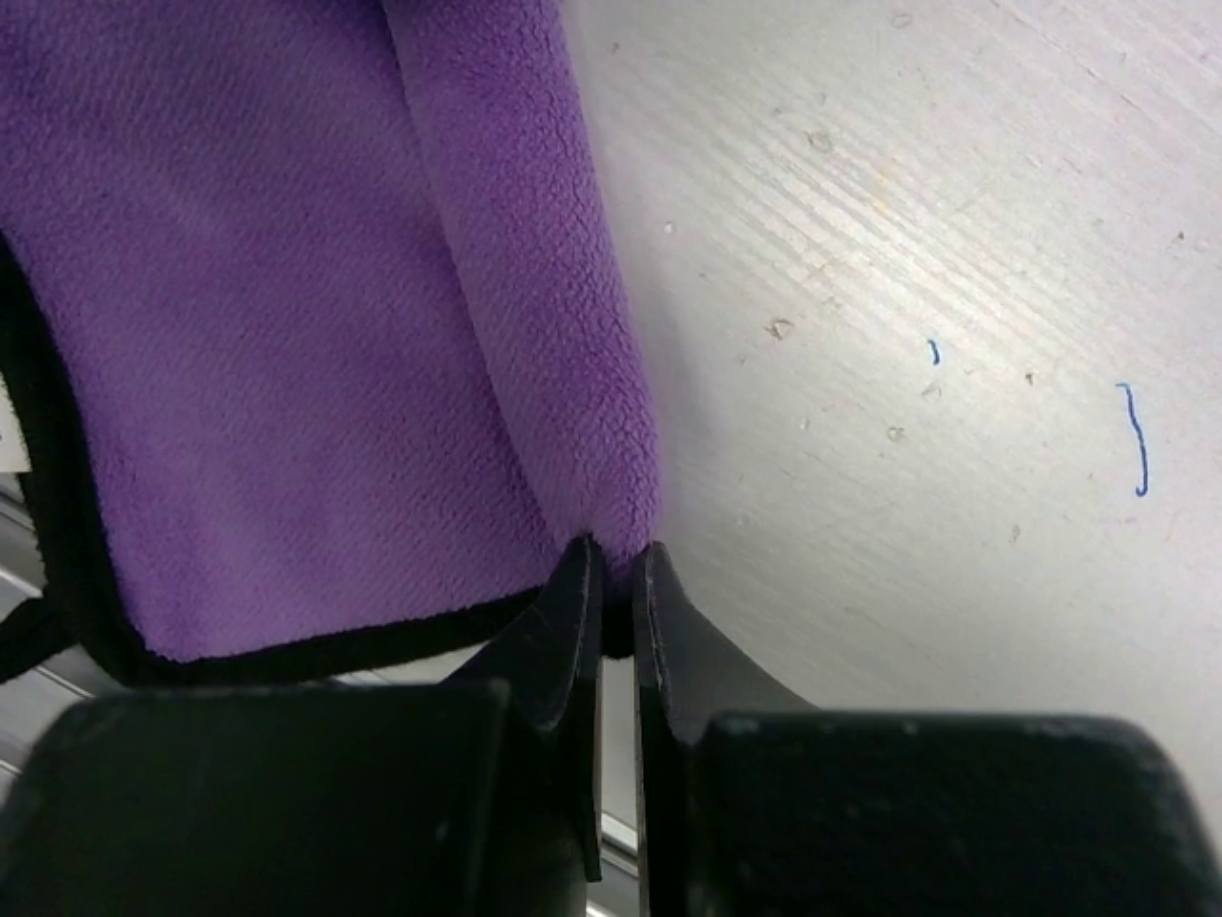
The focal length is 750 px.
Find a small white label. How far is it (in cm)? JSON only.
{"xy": [14, 463], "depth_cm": 14.5}
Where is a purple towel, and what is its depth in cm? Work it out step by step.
Position in the image: (302, 224)
Endpoints: (56, 346), (603, 219)
Size in the image = √((603 − 56)² + (346 − 219)²) = 562 px
Real size ≈ 11.2 cm
Distance from the camera = focal length × real size ÷ size in the image = 750 × 11.2 ÷ 562 = 14.9 cm
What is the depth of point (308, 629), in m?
0.159
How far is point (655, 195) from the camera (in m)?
0.147
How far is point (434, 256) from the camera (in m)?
0.147
